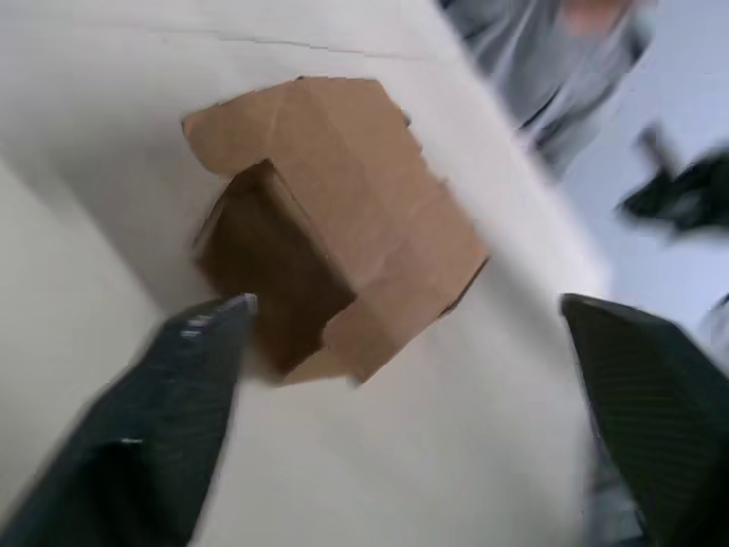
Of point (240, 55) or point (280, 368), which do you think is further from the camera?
point (240, 55)

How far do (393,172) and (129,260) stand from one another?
0.096 metres

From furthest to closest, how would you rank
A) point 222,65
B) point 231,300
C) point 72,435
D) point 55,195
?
point 222,65, point 55,195, point 231,300, point 72,435

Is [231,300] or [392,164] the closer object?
[231,300]

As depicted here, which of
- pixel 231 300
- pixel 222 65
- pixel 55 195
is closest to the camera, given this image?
pixel 231 300

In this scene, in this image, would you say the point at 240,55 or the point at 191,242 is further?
the point at 240,55

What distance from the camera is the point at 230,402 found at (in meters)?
0.084

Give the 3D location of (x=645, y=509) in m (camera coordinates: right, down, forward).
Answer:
(0.044, 0.037, 0.069)

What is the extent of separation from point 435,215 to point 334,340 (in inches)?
2.95

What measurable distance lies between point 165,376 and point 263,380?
8.9 centimetres

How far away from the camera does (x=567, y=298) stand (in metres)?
0.101

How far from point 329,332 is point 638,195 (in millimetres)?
262

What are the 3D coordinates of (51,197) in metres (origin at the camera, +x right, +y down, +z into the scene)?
(-0.091, -0.022, 0.129)

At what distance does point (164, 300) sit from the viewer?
13.7 cm

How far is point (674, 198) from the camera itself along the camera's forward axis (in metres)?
0.283

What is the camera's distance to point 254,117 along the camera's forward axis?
134 mm

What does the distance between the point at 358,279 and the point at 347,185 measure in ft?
0.107

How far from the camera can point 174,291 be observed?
14.0 cm

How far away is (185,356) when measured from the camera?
6.5 centimetres

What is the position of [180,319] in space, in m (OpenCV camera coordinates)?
(-0.031, 0.008, 0.075)

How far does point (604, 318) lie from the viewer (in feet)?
0.278

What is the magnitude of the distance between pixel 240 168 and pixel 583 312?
99 millimetres

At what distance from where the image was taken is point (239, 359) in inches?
3.54
